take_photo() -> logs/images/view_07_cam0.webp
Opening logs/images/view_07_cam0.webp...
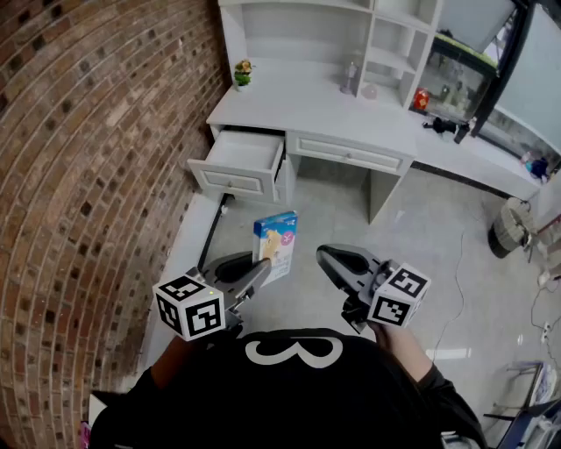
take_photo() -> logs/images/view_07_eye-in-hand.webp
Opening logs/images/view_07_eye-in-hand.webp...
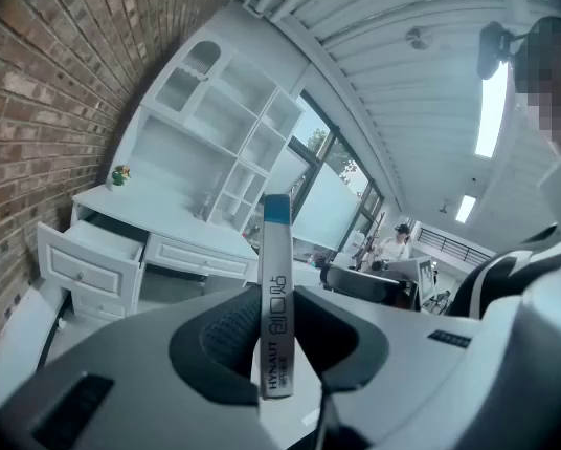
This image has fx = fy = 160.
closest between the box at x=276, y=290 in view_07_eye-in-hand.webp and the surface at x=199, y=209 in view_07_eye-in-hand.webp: box at x=276, y=290 in view_07_eye-in-hand.webp
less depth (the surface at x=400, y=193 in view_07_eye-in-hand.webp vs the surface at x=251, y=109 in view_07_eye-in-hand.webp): surface at x=251, y=109 in view_07_eye-in-hand.webp
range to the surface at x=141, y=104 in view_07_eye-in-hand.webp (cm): 55.3
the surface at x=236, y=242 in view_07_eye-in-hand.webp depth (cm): 101.5
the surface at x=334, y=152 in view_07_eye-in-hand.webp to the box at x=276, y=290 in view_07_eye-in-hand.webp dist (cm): 265.4
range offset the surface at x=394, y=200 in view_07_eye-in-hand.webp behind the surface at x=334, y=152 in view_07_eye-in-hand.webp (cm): 148.1
